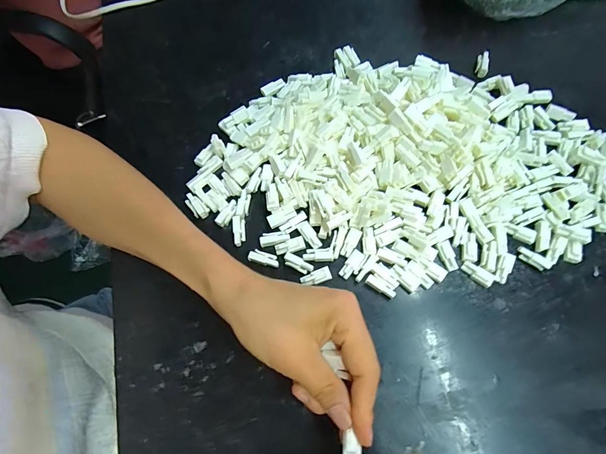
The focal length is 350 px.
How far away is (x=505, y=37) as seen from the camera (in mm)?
373

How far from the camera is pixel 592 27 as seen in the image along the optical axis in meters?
0.375

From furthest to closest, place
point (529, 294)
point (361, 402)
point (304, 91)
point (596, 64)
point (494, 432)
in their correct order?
point (596, 64) > point (304, 91) > point (529, 294) > point (494, 432) > point (361, 402)

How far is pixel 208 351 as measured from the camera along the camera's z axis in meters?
0.271

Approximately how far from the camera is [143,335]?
277mm

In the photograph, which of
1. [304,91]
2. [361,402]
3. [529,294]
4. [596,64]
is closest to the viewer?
[361,402]

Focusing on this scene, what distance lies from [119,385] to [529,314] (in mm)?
323

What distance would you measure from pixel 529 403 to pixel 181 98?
410 mm

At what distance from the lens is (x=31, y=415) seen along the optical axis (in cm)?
22.2

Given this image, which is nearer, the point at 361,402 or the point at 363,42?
the point at 361,402

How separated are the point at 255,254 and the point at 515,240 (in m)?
0.218

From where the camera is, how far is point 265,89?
0.348 meters

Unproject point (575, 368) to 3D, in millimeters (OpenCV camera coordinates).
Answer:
(204, 106, 259)

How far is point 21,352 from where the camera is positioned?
0.759 feet

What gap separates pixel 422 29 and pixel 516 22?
0.333ft

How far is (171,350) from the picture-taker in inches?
10.71

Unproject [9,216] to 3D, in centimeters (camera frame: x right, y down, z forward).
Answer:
(-21.7, -0.8, 25.7)

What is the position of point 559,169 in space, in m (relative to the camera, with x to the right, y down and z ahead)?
(0.228, -0.051, 0.308)

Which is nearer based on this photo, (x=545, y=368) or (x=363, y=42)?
(x=545, y=368)

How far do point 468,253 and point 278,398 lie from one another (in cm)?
18.8

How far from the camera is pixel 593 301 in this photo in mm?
275

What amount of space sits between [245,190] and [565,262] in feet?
0.902

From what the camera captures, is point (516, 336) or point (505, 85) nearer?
point (516, 336)
